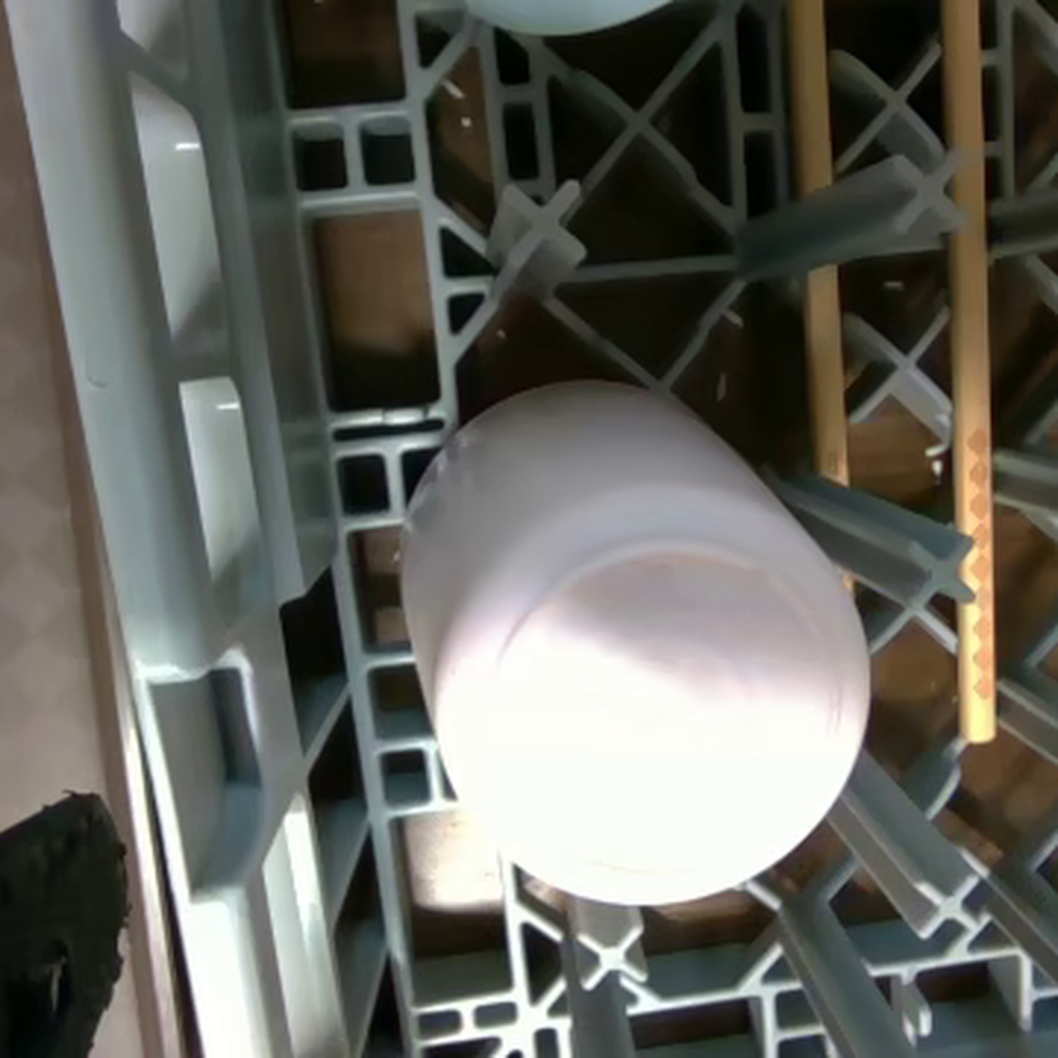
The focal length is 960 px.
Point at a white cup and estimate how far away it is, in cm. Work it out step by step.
Pixel: (633, 621)
Edge pixels: (428, 694), (843, 583)
Apparent span = sqrt((843 - 428)^2 + (694 - 583)^2) = 430 px
Actual span: about 5.4 cm
Distance from the camera = focal length * actual span / apparent span = 960 * 5.4 / 430 = 12.1 cm
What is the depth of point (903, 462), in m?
0.228
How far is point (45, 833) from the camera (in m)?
0.082
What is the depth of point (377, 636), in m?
0.216
